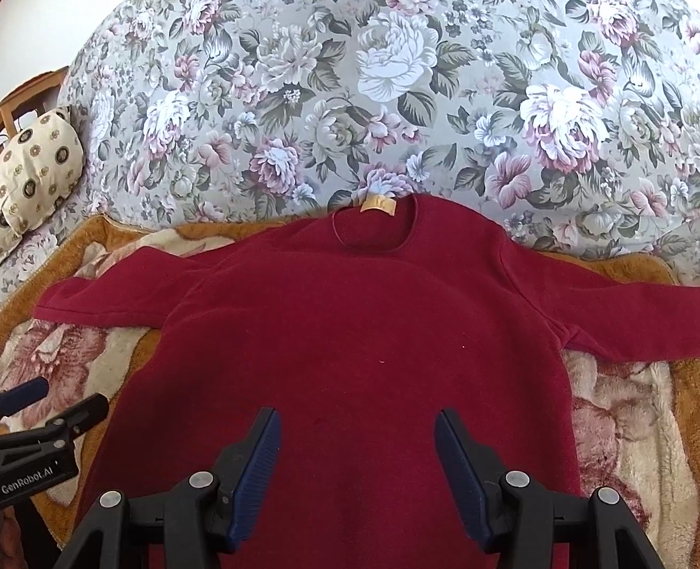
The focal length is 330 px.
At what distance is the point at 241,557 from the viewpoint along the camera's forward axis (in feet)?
0.45

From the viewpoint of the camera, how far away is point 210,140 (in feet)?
1.45

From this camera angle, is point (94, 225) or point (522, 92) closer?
point (522, 92)

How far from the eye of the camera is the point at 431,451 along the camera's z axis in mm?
183

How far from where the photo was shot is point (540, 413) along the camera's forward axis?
18.3 cm

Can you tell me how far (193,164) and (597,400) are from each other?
59.7 cm

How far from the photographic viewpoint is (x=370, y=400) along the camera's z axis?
8.48 inches

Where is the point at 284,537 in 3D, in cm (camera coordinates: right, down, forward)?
(-4.0, 14.8, 14.8)

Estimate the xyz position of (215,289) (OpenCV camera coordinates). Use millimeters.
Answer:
(-132, 2, 304)

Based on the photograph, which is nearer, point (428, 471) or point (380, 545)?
point (380, 545)

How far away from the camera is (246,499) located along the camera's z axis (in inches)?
2.68

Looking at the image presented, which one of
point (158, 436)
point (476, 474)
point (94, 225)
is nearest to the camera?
point (476, 474)

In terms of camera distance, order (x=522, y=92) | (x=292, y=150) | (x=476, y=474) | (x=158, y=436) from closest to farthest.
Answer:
(x=476, y=474) < (x=158, y=436) < (x=522, y=92) < (x=292, y=150)

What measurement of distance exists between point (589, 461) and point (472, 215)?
0.30 metres

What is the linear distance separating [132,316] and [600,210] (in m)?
0.58

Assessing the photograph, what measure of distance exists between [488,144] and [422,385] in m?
0.29

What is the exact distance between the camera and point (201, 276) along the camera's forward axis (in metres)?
0.33

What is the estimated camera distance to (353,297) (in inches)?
11.57

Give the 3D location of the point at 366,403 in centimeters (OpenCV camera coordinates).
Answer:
(1.2, 8.1, 21.4)

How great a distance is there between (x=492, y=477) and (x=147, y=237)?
22.09 inches

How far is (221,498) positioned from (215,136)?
503 millimetres

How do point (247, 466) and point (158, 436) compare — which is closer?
point (247, 466)

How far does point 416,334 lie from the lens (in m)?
0.26
